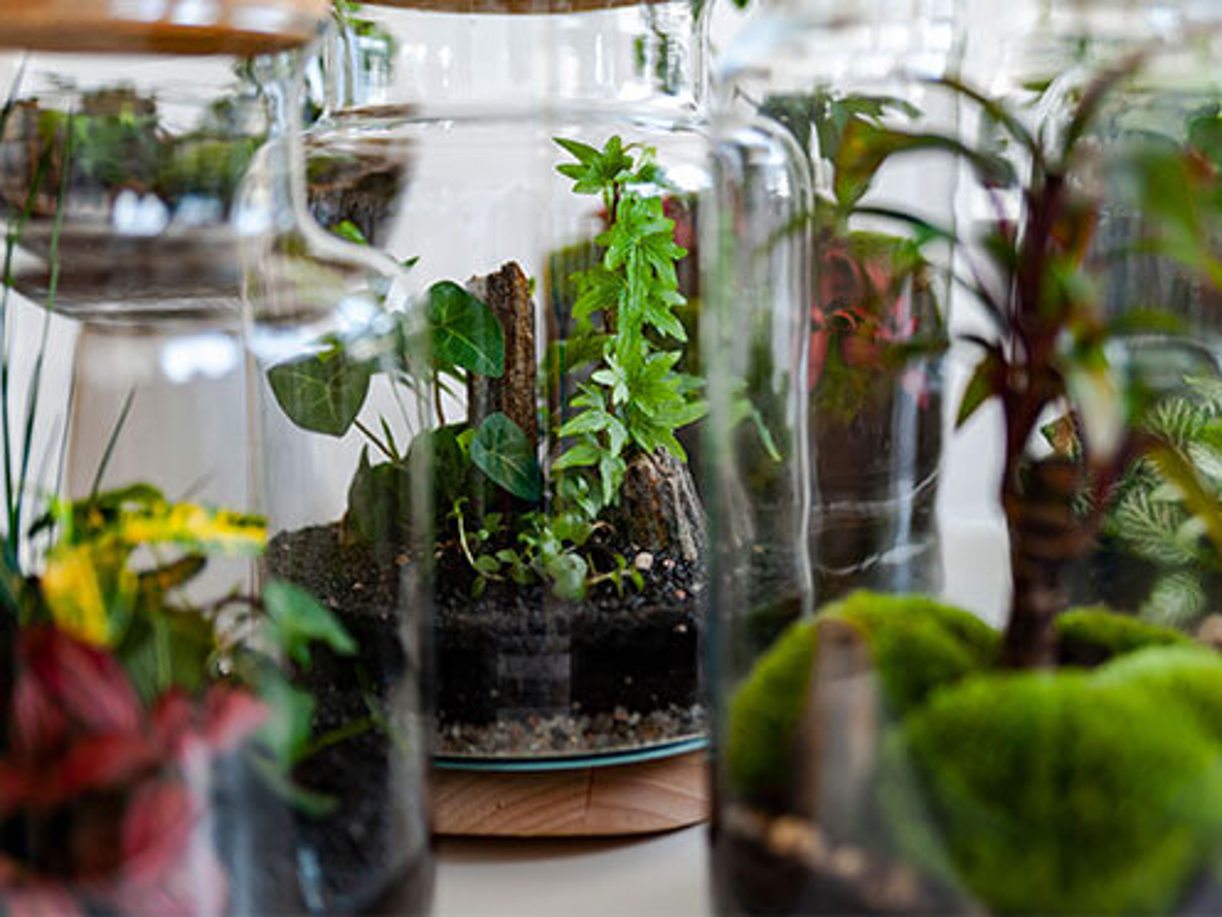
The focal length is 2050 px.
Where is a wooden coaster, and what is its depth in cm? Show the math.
Location: (575, 799)
Opposite edges: (434, 809), (708, 792)
Size in pixels = √((708 - 434)² + (809 - 792)²) = 275 px
Real size ≈ 9.8 cm
Depth = focal length × real size / size in pixels = 2050 × 9.8 / 275 = 73.1 cm
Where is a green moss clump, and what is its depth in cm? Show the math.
Location: (898, 659)
Opposite edges: (728, 745), (967, 612)
Size in pixels = √((967 - 728)² + (745 - 612)²) = 274 px
Real size ≈ 8.1 cm
Depth = focal length × real size / size in pixels = 2050 × 8.1 / 274 = 60.6 cm
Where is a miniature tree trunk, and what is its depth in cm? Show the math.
Location: (516, 368)
Opposite edges: (503, 511), (511, 262)
Size in pixels = √((511 - 503)² + (511 - 262)²) = 249 px
Real size ≈ 9.2 cm
Depth = focal length × real size / size in pixels = 2050 × 9.2 / 249 = 75.7 cm
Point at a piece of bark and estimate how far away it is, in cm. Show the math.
Location: (838, 735)
Opposite edges: (833, 839), (843, 622)
Size in pixels = √((843 - 833)² + (839 - 622)²) = 217 px
Real size ≈ 6.2 cm
Depth = focal length × real size / size in pixels = 2050 × 6.2 / 217 = 58.6 cm
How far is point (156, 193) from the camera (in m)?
0.70
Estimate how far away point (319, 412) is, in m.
0.72
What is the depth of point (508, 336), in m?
0.75
